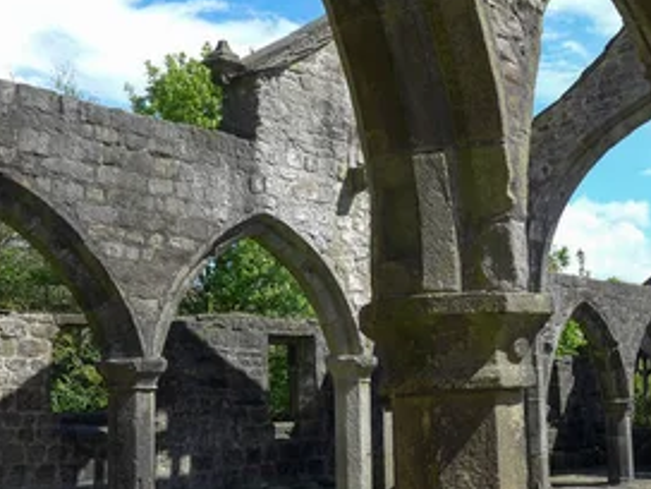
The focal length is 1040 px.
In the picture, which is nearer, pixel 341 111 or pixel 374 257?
pixel 374 257

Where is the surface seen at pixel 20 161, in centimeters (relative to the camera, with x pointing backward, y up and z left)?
(-956, 72, 266)

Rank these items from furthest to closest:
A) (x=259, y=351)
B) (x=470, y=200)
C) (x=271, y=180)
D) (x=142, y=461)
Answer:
1. (x=259, y=351)
2. (x=271, y=180)
3. (x=142, y=461)
4. (x=470, y=200)

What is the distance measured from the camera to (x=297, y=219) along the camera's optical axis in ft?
39.8

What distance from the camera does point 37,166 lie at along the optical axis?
9.67 m

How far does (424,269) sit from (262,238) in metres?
8.88

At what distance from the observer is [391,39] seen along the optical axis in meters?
3.57

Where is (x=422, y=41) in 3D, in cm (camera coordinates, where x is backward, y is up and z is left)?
(-354, 69, -33)

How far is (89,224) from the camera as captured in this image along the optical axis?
10.00 meters

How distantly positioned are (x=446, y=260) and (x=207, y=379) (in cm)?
1121

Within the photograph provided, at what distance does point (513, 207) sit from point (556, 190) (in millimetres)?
11029

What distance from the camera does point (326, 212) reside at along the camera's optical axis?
12.5 m

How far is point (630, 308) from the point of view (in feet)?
61.7

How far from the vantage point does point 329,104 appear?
509 inches

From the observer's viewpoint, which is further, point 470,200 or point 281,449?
point 281,449

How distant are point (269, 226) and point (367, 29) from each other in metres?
8.43

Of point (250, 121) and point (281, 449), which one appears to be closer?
point (250, 121)

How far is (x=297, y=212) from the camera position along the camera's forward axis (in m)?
12.2

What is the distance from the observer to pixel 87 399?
61.4ft

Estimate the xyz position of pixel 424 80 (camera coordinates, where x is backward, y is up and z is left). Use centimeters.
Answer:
(-353, 56, -34)

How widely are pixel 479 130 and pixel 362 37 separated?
519 millimetres

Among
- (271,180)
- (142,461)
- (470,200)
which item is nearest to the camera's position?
(470,200)

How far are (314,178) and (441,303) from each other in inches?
362
